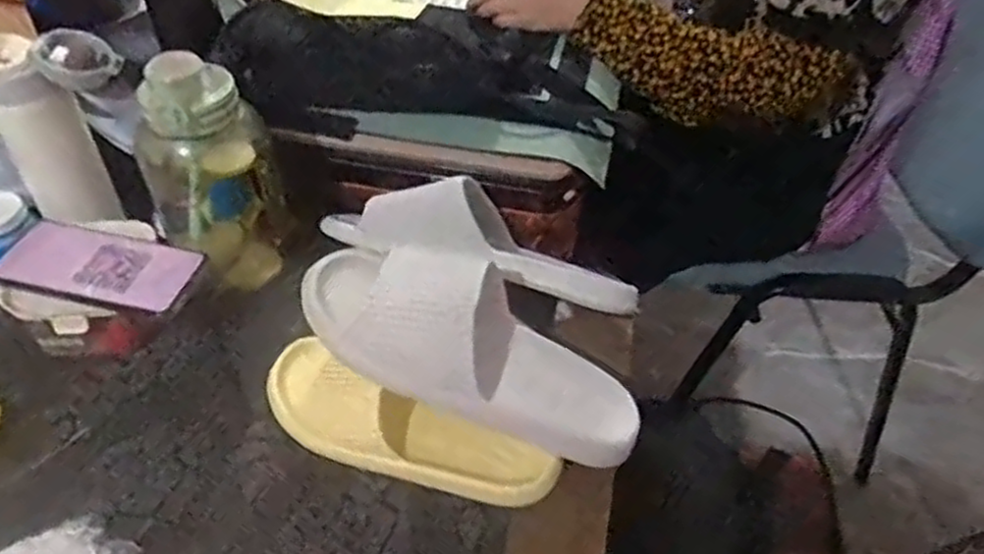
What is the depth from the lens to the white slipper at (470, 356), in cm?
56.2
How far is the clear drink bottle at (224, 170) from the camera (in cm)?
66.0
